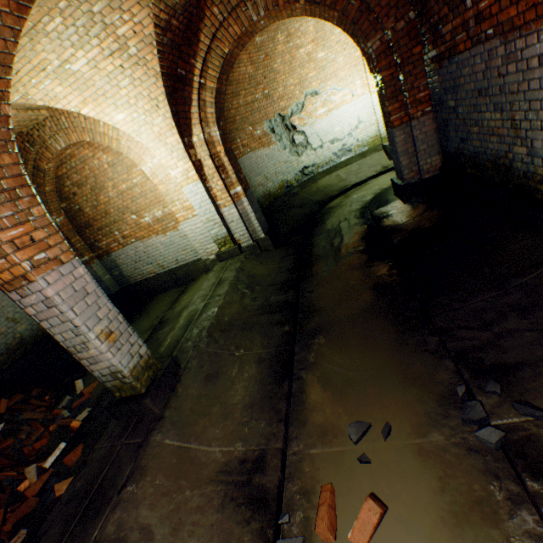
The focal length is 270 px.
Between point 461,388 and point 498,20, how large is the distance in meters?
3.52

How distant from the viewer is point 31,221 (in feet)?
8.03

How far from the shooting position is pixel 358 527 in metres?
1.85

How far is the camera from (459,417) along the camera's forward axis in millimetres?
2189

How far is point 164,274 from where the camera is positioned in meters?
7.75

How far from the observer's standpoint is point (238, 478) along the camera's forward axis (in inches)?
93.4

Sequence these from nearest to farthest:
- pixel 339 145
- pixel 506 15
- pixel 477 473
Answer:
pixel 477 473 → pixel 506 15 → pixel 339 145

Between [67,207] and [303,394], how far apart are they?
7.78 meters

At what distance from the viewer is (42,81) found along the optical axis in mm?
4180

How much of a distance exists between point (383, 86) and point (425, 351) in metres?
4.59

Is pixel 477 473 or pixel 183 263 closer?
pixel 477 473

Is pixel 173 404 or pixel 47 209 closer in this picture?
pixel 173 404

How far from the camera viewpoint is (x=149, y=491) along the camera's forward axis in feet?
7.73

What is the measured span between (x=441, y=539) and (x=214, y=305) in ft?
12.5

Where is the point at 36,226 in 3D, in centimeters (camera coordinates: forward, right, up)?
(247, -214, 41)

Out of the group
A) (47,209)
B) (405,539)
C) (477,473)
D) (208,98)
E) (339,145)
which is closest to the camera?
(405,539)

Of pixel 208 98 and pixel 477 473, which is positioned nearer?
pixel 477 473

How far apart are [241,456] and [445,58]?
5.64 metres

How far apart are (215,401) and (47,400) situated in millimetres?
4083

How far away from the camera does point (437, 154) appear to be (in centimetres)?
509

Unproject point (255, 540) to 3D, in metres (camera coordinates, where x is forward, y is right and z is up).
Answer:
(1.96, -0.11, -1.94)

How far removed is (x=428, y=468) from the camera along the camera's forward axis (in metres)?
2.00

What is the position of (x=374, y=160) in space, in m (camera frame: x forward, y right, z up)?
(9.57, 3.63, 3.90)
